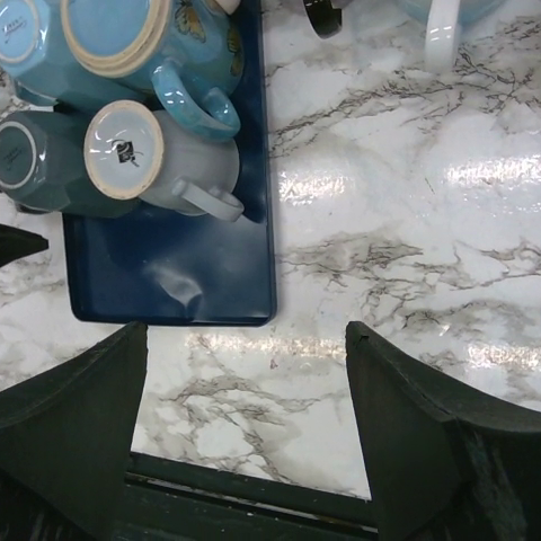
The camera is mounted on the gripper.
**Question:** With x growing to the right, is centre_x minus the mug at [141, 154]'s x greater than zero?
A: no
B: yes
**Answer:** B

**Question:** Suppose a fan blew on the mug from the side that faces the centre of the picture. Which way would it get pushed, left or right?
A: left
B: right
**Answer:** A

